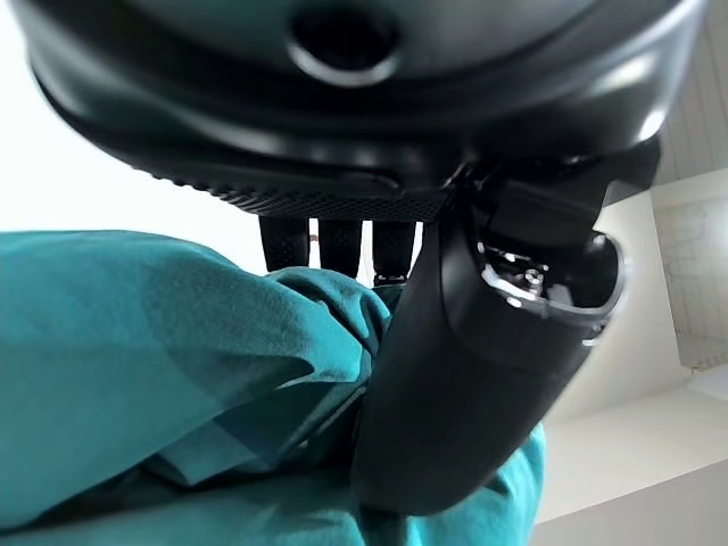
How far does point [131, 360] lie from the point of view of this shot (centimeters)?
approximately 6.9 centimeters
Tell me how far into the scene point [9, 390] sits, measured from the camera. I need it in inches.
approximately 2.4 inches
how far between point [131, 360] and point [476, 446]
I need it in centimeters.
approximately 7.2 centimeters
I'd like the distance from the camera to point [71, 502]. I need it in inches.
approximately 3.0 inches
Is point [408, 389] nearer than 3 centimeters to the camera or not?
no
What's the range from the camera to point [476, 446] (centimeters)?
approximately 7.1 centimeters
